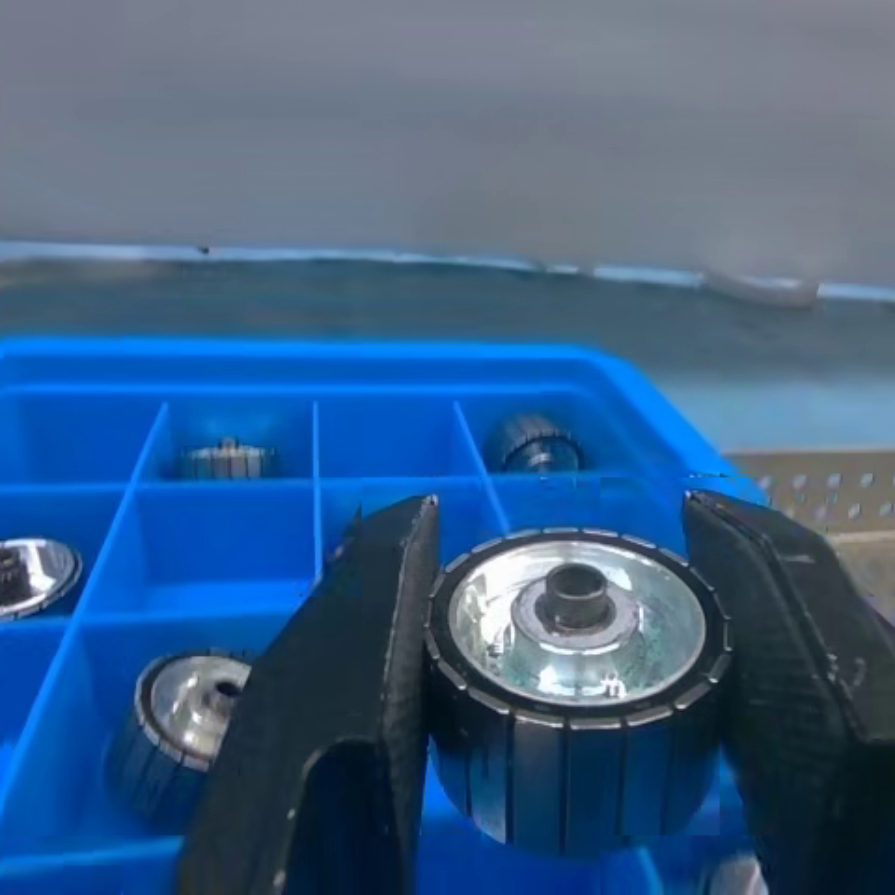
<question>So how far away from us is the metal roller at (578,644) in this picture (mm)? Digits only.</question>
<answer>76</answer>
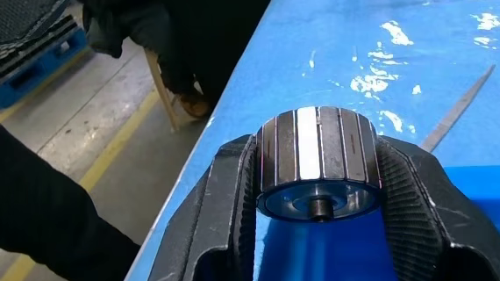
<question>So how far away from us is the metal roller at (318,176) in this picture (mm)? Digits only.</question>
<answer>82</answer>
